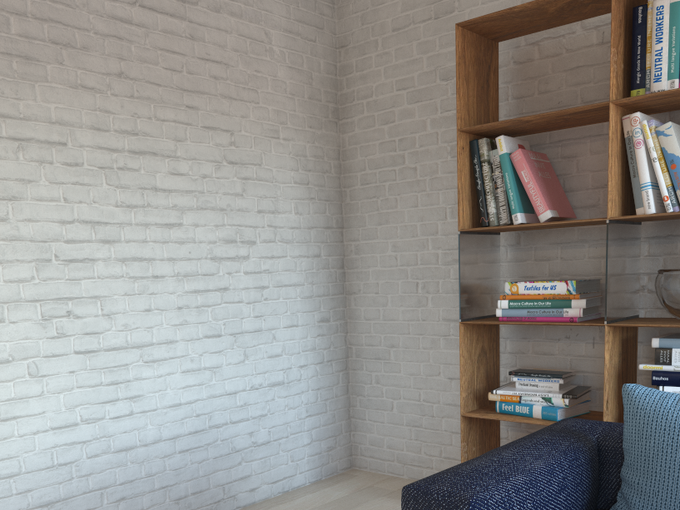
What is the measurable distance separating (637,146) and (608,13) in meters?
0.73

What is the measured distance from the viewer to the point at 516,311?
10.3ft

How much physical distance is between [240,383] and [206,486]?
21.1 inches

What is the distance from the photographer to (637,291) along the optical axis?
3092mm

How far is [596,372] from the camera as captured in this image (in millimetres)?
3266

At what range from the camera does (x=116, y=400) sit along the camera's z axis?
9.97ft

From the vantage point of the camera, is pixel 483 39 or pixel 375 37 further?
pixel 375 37

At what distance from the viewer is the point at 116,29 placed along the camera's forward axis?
320 centimetres

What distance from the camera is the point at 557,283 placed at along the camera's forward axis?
3039 millimetres

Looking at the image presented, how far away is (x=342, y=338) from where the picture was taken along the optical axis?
165 inches

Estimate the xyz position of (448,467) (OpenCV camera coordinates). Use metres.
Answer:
(0.58, 1.13, 3.77)

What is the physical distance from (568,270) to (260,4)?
1.97 meters

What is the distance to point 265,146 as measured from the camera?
380cm

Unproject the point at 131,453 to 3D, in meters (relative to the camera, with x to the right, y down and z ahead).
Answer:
(-0.92, 0.86, 3.07)

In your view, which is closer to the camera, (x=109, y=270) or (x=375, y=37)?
(x=109, y=270)

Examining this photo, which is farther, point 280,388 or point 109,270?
point 280,388

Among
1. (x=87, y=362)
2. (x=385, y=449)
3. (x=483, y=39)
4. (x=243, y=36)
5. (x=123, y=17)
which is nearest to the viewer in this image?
(x=87, y=362)

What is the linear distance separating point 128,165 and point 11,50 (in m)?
0.59

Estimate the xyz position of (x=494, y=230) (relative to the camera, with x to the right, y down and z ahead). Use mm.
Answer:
(699, -103, 3358)

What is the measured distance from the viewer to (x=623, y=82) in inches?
115

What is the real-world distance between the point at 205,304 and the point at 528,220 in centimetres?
151

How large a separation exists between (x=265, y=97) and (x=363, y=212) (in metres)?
0.81

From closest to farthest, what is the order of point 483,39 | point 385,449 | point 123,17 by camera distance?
1. point 123,17
2. point 483,39
3. point 385,449
